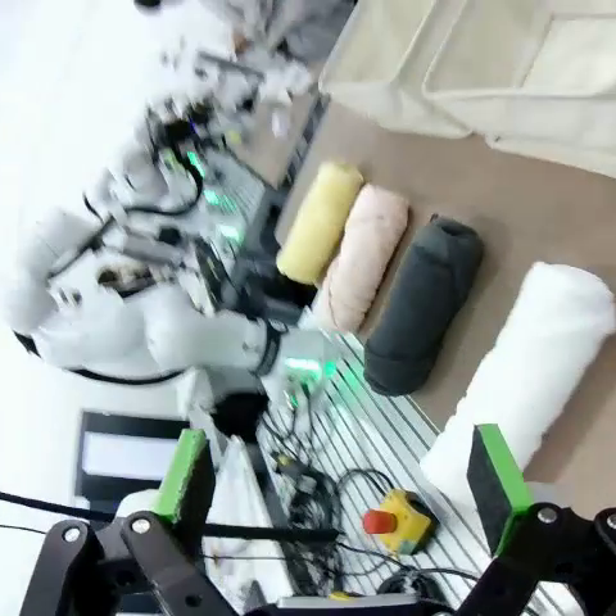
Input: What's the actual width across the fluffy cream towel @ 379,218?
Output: about 7.0 cm
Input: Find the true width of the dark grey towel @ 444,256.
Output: about 7.1 cm
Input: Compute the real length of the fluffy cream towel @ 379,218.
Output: about 20.5 cm
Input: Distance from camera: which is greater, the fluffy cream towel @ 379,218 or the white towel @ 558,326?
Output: the fluffy cream towel
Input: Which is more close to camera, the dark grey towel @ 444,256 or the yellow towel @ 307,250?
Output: the dark grey towel
